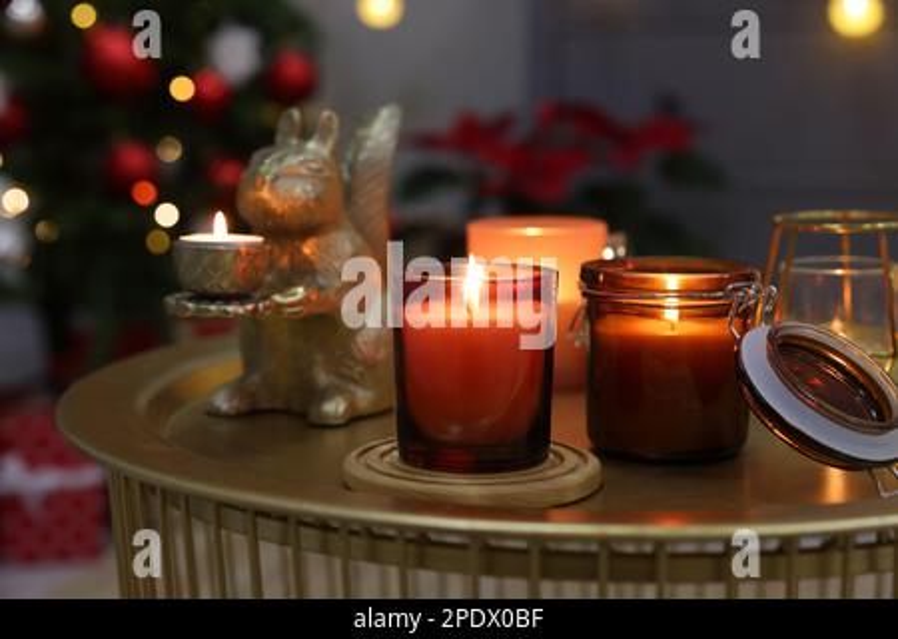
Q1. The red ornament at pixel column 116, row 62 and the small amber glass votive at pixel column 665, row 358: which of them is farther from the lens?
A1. I think the red ornament.

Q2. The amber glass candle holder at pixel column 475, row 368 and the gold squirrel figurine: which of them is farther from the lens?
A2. I think the gold squirrel figurine.

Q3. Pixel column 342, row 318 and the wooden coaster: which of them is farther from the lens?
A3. I think pixel column 342, row 318.

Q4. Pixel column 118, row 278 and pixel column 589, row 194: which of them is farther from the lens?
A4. I think pixel column 589, row 194.

